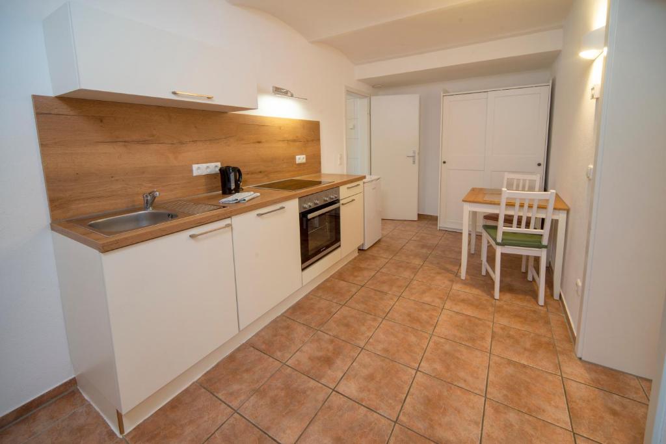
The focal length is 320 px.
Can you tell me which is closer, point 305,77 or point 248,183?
point 248,183

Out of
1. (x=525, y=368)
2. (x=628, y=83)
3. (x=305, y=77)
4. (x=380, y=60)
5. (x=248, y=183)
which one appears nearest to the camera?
(x=628, y=83)

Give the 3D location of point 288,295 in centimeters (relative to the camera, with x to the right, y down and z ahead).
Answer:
(-33, 54, 238)

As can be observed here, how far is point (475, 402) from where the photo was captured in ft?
5.10

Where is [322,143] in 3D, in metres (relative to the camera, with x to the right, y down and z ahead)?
(-0.12, -0.90, 3.72)

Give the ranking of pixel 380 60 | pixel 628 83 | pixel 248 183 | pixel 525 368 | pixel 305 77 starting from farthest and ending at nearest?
pixel 380 60
pixel 305 77
pixel 248 183
pixel 525 368
pixel 628 83

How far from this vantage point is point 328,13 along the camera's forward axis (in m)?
2.79

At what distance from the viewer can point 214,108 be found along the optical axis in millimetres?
2162

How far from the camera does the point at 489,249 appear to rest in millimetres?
3631

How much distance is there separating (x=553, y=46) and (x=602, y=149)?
2378 millimetres

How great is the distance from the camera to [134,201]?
187 centimetres

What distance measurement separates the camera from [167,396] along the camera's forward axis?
1620 millimetres

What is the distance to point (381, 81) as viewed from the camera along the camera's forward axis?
15.3 feet

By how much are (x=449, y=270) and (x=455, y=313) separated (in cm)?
83

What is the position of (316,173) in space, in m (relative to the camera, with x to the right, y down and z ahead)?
(-0.19, -0.54, 3.60)

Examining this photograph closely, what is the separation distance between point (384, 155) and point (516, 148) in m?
1.80

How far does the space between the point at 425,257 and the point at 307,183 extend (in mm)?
1601

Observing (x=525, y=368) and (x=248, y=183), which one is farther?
(x=248, y=183)

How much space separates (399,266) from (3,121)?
2.94 metres

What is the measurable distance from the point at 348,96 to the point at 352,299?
3432 mm

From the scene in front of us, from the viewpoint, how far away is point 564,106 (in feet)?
9.64

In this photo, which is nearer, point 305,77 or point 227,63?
point 227,63

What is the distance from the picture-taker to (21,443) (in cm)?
141
